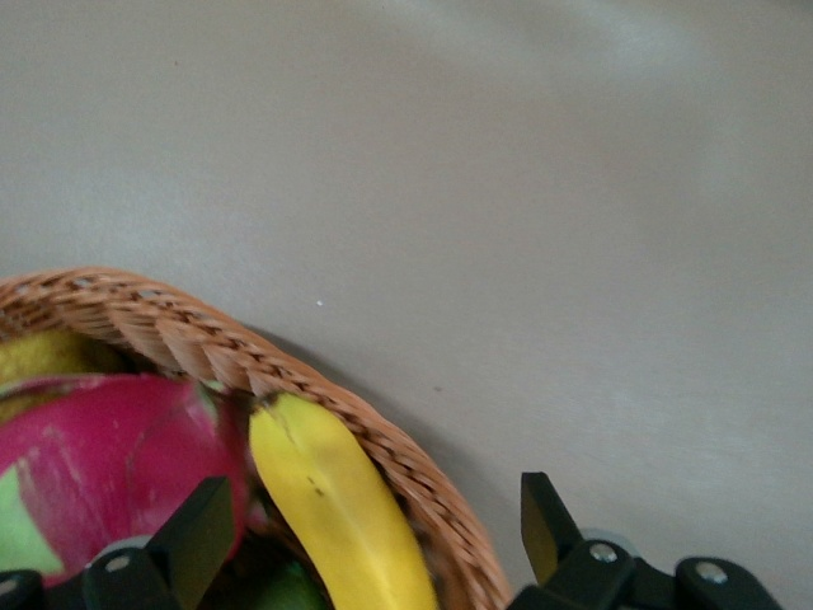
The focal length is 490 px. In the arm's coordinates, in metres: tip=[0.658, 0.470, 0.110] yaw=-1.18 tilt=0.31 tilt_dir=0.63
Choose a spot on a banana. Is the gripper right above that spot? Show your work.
Banana: at (337, 503)
Where the gripper would land: (391, 467)
Offset right in the image ≈ -0.018 m
Offset up in the image ≈ -0.011 m
Image right, in the arm's axes = (cos(yaw), sin(yaw)) = (cos(-1.18), sin(-1.18)) = (0.381, -0.925)
Image up, in the arm's axes = (-sin(yaw), cos(yaw)) = (0.925, 0.381)
Move = offset right · image right + offset up · image up = -0.018 · (0.381, -0.925) + (-0.011) · (0.925, 0.381) = (-0.017, 0.012) m
Target = tip + move = (0.658, 0.470) + (-0.017, 0.012) = (0.641, 0.482) m
Distance to move = √((-0.017)² + 0.012²) = 0.021 m
Lined up (within 0.02 m)? 0.021 ≥ 0.02, so no
